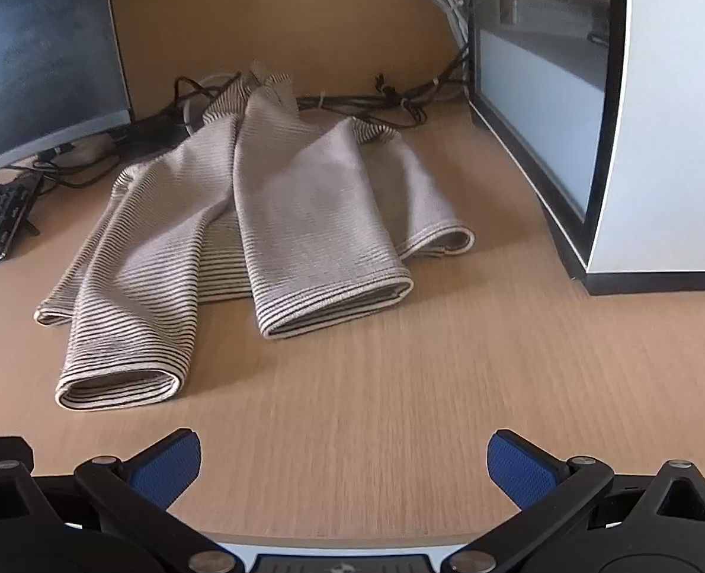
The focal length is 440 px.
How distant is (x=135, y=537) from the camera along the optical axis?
57 mm

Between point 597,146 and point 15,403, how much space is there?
0.400m

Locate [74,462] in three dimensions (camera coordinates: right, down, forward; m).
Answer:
(-0.155, 0.094, 0.197)

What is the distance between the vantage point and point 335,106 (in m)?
0.554

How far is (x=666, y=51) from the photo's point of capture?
0.502 ft

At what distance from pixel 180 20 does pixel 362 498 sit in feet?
1.995

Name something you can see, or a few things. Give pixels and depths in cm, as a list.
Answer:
- white PC case [681,104]: 16.9 cm

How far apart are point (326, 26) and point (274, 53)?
0.078 metres

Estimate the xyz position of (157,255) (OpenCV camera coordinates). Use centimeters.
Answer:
(-13.5, -2.4, 28.8)

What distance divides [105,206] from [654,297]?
530 millimetres

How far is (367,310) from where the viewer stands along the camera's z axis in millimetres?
262

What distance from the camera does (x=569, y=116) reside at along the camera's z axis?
25.3 centimetres

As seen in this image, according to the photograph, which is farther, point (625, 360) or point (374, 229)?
point (374, 229)

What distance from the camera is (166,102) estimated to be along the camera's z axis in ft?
1.875

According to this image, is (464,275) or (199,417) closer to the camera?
(199,417)

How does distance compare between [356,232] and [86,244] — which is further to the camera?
[86,244]

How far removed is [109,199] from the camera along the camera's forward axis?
1.497 feet

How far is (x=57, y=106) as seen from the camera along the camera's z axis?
370 millimetres
